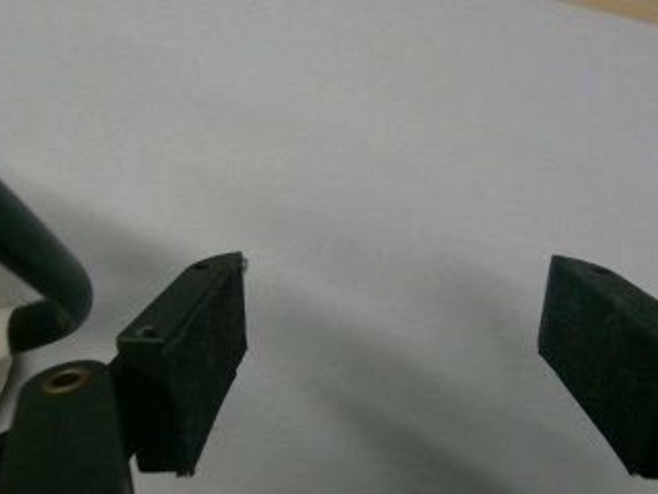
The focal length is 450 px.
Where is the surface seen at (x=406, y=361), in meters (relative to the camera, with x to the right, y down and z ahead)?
(0.023, 0.034, 0.132)

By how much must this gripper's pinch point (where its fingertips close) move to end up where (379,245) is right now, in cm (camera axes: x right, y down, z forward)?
(0.3, -0.7, 4.0)

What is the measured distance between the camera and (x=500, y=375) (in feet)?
0.419

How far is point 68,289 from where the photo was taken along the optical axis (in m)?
0.101

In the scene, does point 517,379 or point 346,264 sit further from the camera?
point 346,264

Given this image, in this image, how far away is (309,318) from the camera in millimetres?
140

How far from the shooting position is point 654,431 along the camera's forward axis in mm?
66

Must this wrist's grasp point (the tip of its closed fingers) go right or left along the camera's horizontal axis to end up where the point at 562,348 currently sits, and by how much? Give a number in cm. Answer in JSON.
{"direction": "right", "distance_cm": 3.4}

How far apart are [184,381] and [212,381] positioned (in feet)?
0.039

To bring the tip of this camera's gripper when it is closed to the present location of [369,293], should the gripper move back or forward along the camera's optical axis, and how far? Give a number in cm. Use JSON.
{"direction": "forward", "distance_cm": 3.2}

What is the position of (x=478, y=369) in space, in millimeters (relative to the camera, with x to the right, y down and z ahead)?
(44, 36, 129)

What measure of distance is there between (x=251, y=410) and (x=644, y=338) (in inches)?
3.87

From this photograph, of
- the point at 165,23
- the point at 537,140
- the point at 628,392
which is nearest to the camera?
the point at 628,392

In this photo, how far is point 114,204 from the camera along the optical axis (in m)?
0.167

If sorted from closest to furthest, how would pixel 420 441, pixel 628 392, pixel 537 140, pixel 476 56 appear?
pixel 628 392
pixel 420 441
pixel 537 140
pixel 476 56

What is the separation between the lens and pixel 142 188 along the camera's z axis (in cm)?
17.0

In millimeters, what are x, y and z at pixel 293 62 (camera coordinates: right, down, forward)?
(-16, -83, 202)

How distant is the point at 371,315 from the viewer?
0.140 meters

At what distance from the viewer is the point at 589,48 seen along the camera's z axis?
198mm

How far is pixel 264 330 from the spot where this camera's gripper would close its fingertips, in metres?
0.048

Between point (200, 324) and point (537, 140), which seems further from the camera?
point (537, 140)

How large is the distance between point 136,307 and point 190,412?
8.5 cm

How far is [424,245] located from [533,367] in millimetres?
51

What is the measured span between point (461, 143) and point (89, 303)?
138mm

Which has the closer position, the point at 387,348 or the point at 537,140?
the point at 387,348

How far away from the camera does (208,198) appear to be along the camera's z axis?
0.544 ft

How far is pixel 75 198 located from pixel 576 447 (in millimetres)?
184
